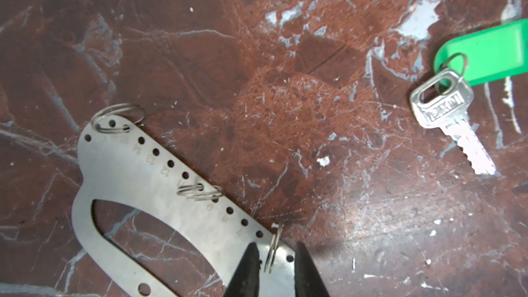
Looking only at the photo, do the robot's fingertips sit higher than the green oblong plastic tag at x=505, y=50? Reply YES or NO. NO.
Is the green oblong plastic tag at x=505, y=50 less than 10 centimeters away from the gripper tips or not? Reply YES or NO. NO.
